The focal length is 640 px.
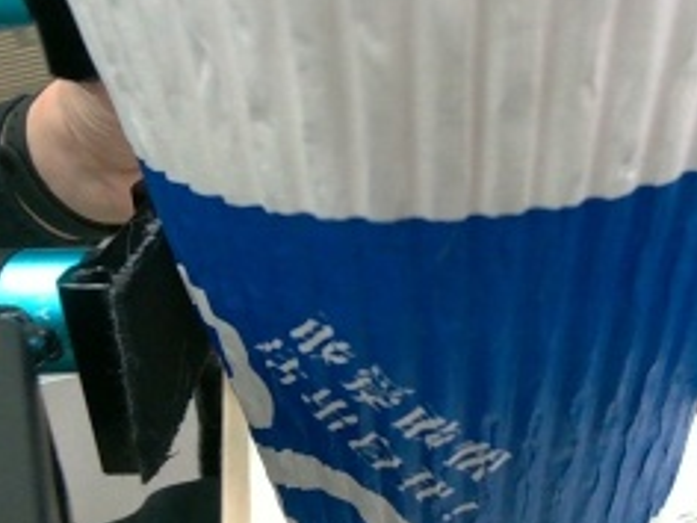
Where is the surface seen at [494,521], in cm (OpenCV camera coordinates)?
(1.7, 3.0, 7.5)

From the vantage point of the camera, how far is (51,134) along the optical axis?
0.23 m

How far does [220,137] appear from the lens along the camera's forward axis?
53mm

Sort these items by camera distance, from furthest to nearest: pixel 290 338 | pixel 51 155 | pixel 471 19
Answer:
pixel 51 155
pixel 290 338
pixel 471 19

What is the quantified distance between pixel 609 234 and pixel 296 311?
2.9cm

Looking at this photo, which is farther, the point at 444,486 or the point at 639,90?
the point at 444,486

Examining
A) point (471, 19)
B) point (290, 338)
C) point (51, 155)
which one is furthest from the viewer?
point (51, 155)

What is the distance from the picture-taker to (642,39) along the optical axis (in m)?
0.04

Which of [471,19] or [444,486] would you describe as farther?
[444,486]

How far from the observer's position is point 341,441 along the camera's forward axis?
0.07 m

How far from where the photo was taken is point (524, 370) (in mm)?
61

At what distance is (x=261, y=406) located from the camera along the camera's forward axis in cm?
7.6

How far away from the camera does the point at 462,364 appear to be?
60 mm

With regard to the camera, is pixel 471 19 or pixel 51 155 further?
pixel 51 155

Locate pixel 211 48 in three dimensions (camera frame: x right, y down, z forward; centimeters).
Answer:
(-1.0, -1.6, 4.8)

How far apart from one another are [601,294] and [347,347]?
0.02 m

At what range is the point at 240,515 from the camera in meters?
0.28

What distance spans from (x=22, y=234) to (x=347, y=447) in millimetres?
256

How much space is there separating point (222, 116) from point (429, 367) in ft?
0.10

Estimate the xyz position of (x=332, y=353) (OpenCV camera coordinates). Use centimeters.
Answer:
(-0.1, 0.9, 6.3)

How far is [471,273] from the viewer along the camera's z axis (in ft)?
0.18

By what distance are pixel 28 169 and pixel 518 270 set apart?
9.73 inches

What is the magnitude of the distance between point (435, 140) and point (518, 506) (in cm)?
4.7
